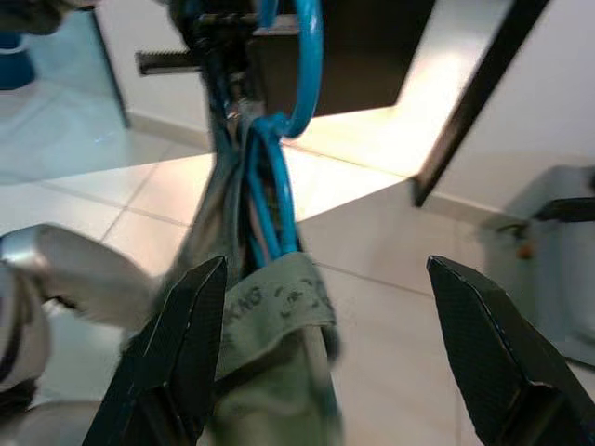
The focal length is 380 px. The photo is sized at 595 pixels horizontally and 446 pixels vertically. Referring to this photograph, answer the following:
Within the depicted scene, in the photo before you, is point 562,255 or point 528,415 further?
point 562,255

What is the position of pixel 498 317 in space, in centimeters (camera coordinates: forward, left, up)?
(7.9, -4.3, -2.1)

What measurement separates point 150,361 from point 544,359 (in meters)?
0.075

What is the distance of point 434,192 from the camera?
3.706 ft

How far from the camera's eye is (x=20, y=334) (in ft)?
1.069

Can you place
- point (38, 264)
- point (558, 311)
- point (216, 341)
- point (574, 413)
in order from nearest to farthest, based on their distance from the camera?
point (574, 413) < point (216, 341) < point (38, 264) < point (558, 311)

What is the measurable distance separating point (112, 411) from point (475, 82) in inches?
42.47

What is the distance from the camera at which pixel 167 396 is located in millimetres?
68

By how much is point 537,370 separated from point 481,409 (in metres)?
0.019

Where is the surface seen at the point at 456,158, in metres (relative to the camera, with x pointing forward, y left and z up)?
(1.041, -0.446, 0.161)

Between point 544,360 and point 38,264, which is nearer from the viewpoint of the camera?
point 544,360

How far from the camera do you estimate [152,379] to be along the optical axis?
0.068 m

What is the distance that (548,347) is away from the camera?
0.240ft

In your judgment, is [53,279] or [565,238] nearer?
[53,279]

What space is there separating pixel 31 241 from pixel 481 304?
1.417 feet

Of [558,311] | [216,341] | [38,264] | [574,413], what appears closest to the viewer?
[574,413]

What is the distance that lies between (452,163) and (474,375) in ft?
3.490

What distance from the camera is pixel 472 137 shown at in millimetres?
998

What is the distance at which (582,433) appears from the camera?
6.1cm

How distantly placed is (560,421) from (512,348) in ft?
0.042

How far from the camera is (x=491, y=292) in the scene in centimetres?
8.6

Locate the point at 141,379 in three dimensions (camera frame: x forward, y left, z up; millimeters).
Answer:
(68, 28, -30)

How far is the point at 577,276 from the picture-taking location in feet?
2.852
